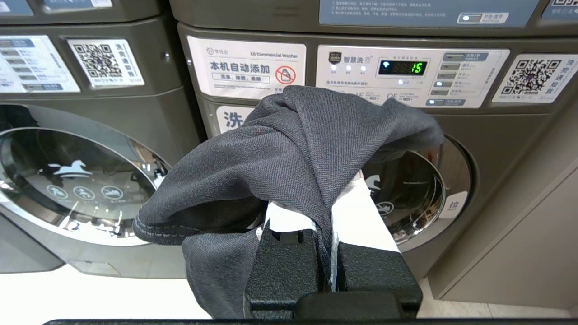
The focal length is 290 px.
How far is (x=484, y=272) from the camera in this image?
3.028 feet

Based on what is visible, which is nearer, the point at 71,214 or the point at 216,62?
the point at 216,62

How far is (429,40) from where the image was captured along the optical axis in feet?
1.383

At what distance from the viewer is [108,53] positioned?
496 mm

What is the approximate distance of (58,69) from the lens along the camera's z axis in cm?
50.9

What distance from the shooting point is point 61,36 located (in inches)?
18.51

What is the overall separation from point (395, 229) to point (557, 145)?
0.401 meters

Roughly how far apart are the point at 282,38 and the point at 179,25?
0.561 ft

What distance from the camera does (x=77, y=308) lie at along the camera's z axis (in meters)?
1.092

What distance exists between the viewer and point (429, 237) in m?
0.810

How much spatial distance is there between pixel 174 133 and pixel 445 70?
527 millimetres

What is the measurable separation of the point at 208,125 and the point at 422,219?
592 mm

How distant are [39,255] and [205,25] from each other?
3.931 ft

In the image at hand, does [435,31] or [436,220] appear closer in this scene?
[435,31]

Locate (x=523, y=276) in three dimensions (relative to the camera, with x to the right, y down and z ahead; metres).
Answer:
(0.724, 0.356, 0.916)

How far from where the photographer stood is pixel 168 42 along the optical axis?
51.4cm

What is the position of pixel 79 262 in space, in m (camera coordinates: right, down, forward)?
(-0.772, 0.367, 1.062)

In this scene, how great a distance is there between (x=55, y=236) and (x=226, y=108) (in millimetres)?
811

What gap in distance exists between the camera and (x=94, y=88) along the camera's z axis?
542 millimetres

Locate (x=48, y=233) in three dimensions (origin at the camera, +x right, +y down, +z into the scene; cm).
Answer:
(-76.5, 22.5, 91.8)

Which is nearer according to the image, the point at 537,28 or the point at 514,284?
the point at 537,28
